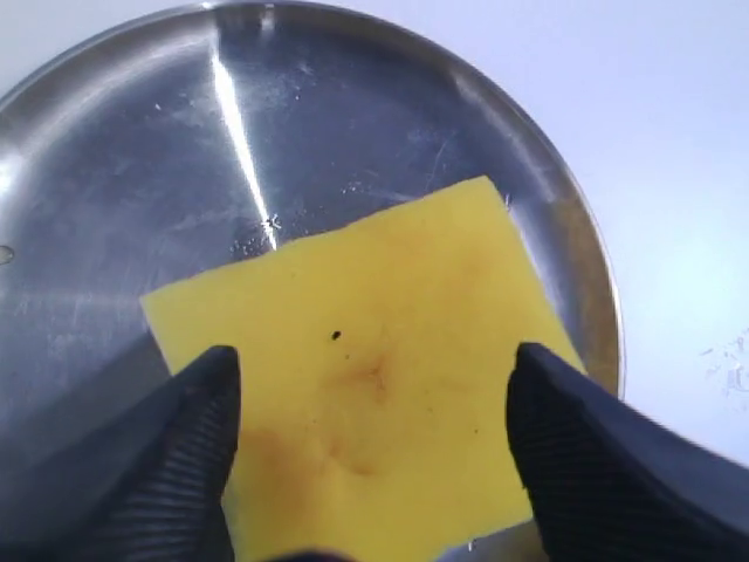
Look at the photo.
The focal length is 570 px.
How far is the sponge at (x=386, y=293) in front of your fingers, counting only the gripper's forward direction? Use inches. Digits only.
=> 2.2
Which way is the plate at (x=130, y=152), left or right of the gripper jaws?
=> left
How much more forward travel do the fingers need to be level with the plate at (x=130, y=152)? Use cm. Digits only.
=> 12.9
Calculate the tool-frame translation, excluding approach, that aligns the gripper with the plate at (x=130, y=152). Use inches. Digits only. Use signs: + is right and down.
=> -3.8, -1.1
